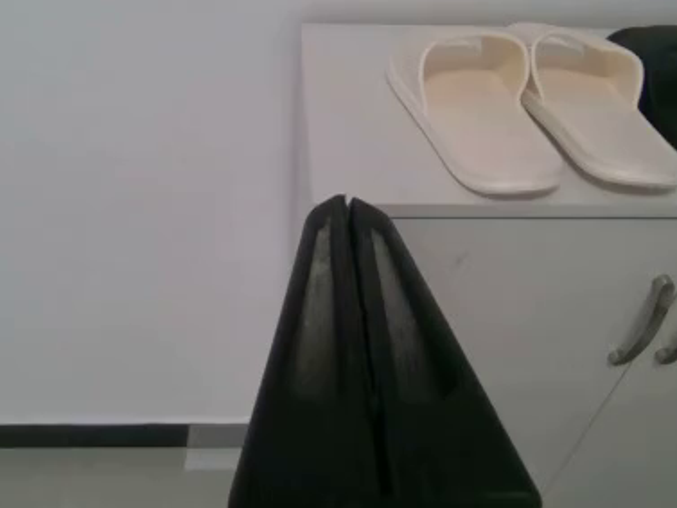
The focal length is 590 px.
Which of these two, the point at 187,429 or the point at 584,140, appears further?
the point at 187,429

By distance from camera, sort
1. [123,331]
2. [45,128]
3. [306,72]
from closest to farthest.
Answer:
[306,72] → [45,128] → [123,331]

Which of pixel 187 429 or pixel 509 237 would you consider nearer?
pixel 509 237

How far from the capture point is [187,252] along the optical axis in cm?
65.1

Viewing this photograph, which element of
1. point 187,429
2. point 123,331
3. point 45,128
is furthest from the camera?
point 187,429

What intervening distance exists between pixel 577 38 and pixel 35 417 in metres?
0.835

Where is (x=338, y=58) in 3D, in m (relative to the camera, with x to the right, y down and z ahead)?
(-0.001, -0.146, 0.440)

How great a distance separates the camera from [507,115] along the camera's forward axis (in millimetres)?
364

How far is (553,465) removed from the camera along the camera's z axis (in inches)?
20.82

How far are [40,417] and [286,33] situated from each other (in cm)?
66.7

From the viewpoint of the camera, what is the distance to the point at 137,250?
25.36 inches

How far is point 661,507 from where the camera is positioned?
0.607 metres

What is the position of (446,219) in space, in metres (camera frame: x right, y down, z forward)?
(0.056, -0.018, 0.321)

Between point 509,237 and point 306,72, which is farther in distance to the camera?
point 306,72

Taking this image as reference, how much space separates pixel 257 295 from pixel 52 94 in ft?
1.036

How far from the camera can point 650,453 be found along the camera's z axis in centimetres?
52.8

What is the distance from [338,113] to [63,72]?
28.7 cm

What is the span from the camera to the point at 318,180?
320 millimetres

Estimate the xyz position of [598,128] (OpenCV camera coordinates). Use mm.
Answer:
(153, -75, 358)

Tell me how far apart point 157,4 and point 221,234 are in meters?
0.248

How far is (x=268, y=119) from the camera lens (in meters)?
0.555

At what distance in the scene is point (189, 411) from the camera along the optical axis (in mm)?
858

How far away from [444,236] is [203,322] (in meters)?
0.471
